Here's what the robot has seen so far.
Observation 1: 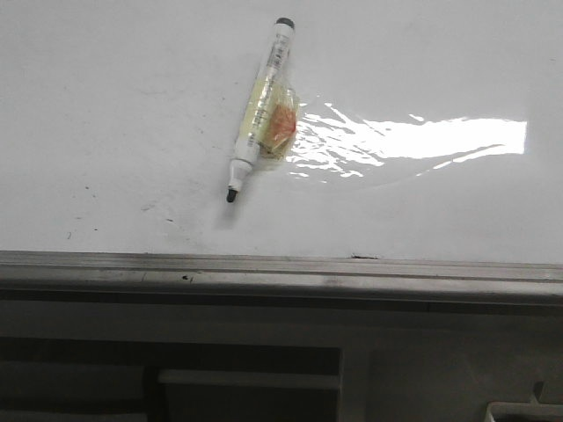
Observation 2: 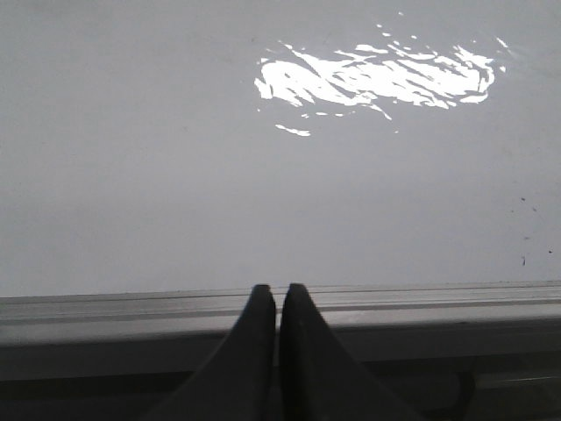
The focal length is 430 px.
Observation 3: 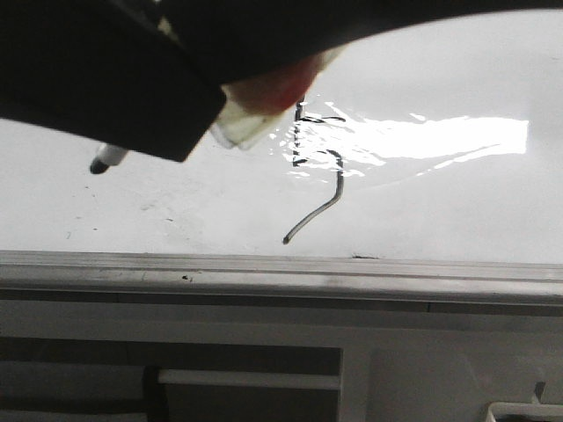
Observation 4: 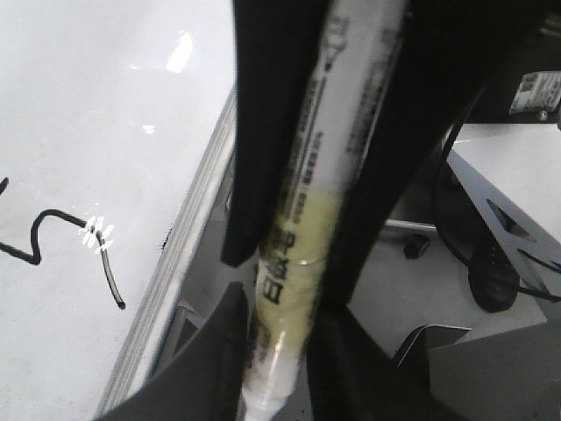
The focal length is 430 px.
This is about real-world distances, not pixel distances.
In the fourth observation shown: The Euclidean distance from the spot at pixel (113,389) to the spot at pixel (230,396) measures 182 mm.
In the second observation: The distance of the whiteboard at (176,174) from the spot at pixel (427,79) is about 137 mm.
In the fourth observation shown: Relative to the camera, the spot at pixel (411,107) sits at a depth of 85 mm.
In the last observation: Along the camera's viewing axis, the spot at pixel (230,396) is 71 mm out.
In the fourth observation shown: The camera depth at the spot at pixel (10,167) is 229 mm.
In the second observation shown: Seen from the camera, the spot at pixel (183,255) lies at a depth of 193 mm.
